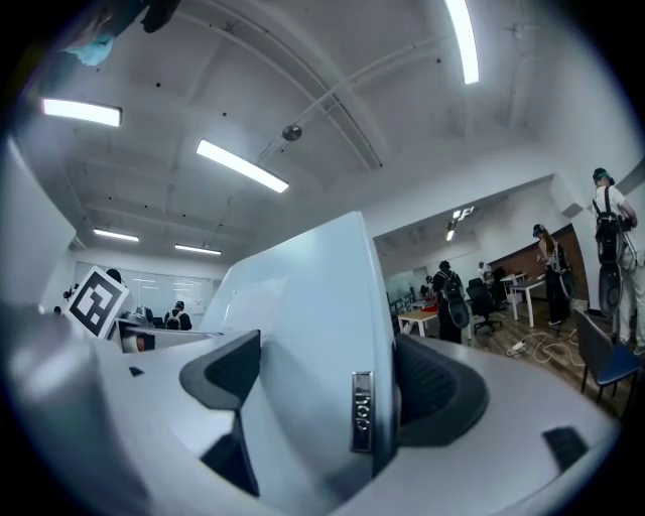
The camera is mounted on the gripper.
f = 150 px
> Estimate the distance between the camera and pixel <408, 177>. No need to be exact.
About 212 centimetres
> In terms of depth, which comes first from the camera: pixel <342, 179> or pixel <233, 139>?
Pixel <233, 139>
> Which is closest to the camera between pixel <351, 129> and pixel <319, 179>?
Pixel <351, 129>
> Now find how far pixel <351, 129> is from pixel <233, 139>. No need to be exact.
About 180 centimetres
